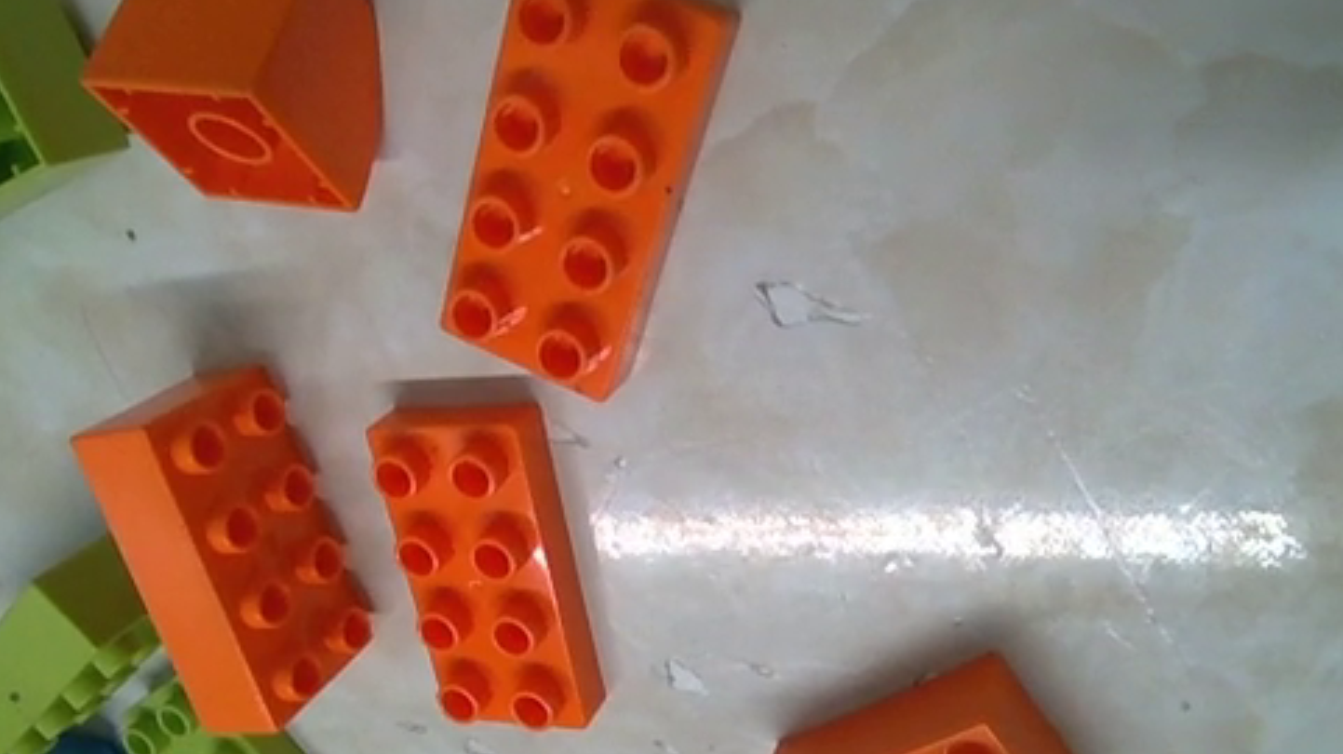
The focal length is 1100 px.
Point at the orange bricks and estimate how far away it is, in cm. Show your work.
Location: (590, 168)
Opposite edges: (479, 142), (679, 204)
Size in pixels = √((679 - 479)² + (204 - 142)²) = 209 px
Real size ≈ 3.2 cm
Distance from the camera = focal length · real size / size in pixels = 1100 · 3.2 / 209 = 16.8 cm
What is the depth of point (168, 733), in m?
0.246
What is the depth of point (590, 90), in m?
0.159
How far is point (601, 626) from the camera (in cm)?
21.0
